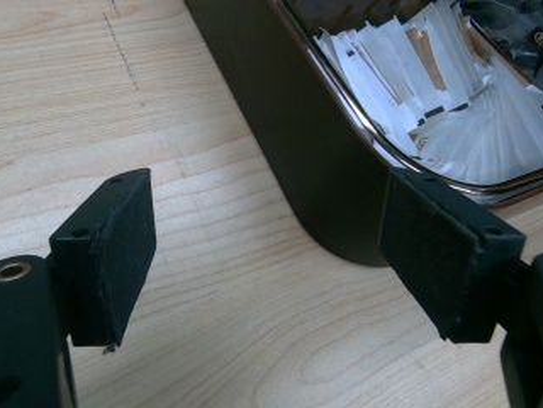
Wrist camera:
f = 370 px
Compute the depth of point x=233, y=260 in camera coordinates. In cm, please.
16.0 cm.
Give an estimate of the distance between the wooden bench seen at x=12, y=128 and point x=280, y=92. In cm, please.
12.3 cm.
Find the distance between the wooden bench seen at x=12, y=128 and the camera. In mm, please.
159 mm.
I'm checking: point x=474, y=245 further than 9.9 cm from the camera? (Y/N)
N.
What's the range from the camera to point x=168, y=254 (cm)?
15.3 cm.
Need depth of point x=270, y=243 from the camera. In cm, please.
16.9 cm.
